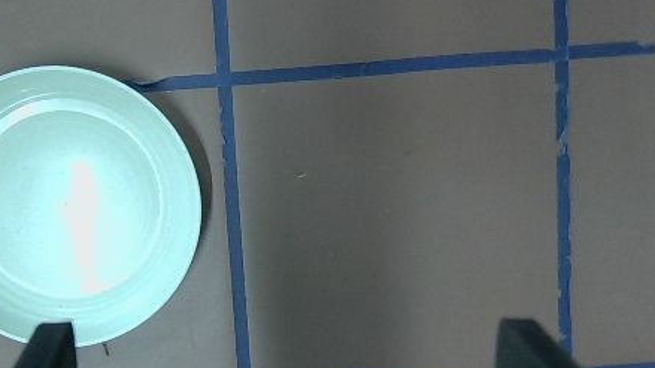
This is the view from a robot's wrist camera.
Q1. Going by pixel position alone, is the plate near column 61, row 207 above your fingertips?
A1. Yes.

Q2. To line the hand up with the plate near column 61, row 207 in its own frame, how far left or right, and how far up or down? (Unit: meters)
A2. The alignment correction needed for the plate near column 61, row 207 in gripper coordinates is 0.143 meters left and 0.060 meters down.

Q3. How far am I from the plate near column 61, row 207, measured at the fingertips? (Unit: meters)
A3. The gap between the jaw tips and the plate near column 61, row 207 is about 0.368 meters.

